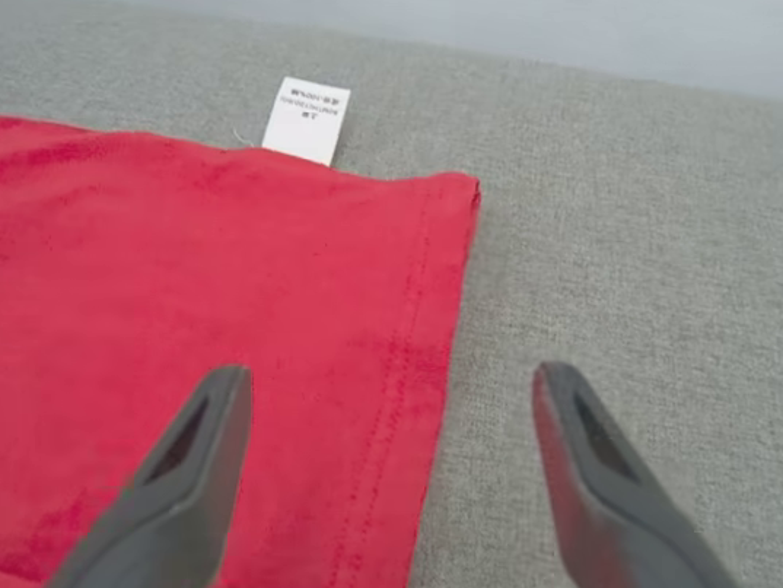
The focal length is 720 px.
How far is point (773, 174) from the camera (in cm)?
28.7
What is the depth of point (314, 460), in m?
0.185
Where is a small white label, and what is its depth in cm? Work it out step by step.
Pixel: (306, 108)
Opposite edges: (271, 110), (339, 128)
Apparent span = √((339 − 271)² + (128 − 110)²) = 70 px
Actual span ≈ 2.5 cm
Distance = focal length × actual span ÷ apparent span = 720 × 2.5 ÷ 70 = 25.7 cm
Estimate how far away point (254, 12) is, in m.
0.496
